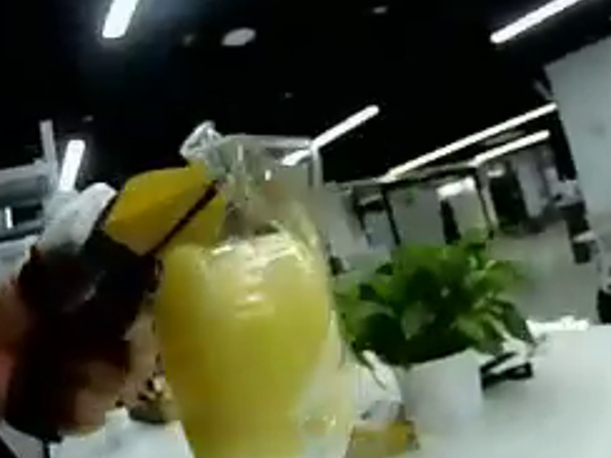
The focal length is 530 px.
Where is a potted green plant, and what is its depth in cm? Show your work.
Location: (431, 309)
Edge pixels: (391, 365), (513, 268)
Size in pixels = sqrt((513 - 391)^2 + (365 - 268)^2) = 156 px
True size ≈ 25.3 cm
Distance = focal length * true size / size in pixels = 530 * 25.3 / 156 = 86.0 cm
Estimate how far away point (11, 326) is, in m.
0.25
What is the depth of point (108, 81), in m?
3.47
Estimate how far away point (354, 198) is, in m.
5.42
